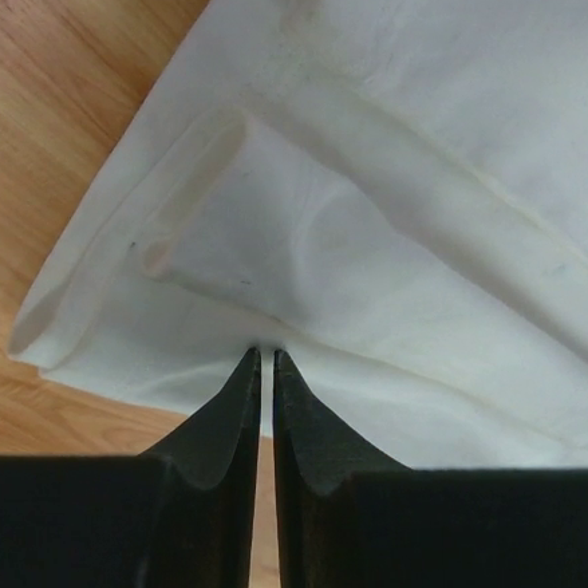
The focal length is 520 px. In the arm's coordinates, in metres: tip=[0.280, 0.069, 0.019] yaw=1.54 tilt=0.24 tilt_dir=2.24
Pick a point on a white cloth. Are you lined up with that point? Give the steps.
White cloth: at (409, 177)
Spot straight below the gripper: (261, 343)
Error right in the image ≈ 0.036 m
Error up in the image ≈ 0.053 m
Image right, in the arm's axes = (cos(yaw), sin(yaw)) = (cos(1.54), sin(1.54)) = (0.031, 1.000)
Image up, in the arm's axes = (-sin(yaw), cos(yaw)) = (-1.000, 0.031)
Move = error right × image right + error up × image up = 0.036 × (0.031, 1.000) + 0.053 × (-1.000, 0.031) = (-0.052, 0.038) m
Goal = tip + move = (0.280, 0.069) + (-0.052, 0.038) = (0.228, 0.107) m
Distance to move = √((-0.052)² + 0.038²) = 0.064 m
Lined up (within 0.02 m)? 0.064 ≥ 0.02, so no
